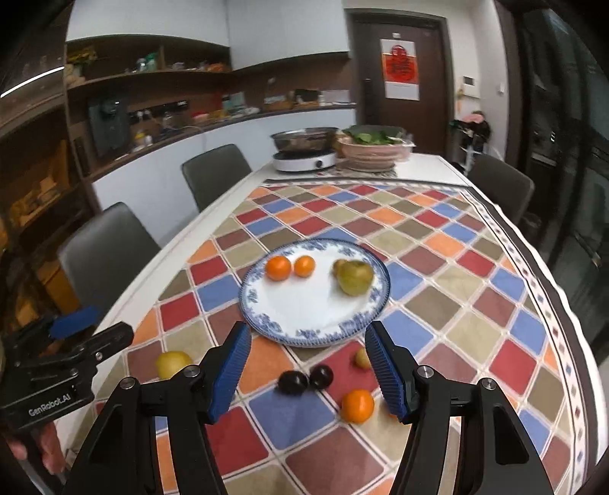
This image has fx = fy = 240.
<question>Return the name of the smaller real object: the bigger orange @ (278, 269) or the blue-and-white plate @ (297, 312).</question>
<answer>bigger orange</answer>
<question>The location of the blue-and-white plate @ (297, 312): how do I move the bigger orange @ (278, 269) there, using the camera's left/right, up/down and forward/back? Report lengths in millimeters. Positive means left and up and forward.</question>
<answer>-30, -56, -37</answer>
